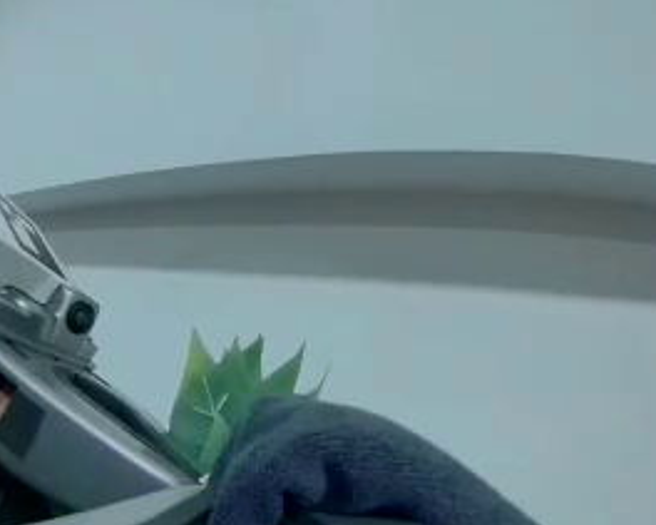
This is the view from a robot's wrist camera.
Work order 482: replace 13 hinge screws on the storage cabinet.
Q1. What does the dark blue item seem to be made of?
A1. It seems to be made of soft, textured fabric.

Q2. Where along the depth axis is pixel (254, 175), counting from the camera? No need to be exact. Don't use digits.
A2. Twenty-five inches.

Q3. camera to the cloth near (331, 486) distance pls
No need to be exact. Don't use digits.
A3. Three inches.

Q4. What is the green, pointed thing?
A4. It is a cluster of leaves, real or artificial.

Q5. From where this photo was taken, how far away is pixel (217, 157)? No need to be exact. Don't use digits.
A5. Twenty-three inches.

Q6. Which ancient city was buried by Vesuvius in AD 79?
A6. Pompeii was buried when Mount Vesuvius erupted in AD 79.

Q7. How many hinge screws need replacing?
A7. The work order calls for 13 hinge screws to be replaced.

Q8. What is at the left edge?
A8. Part of a silver gripper

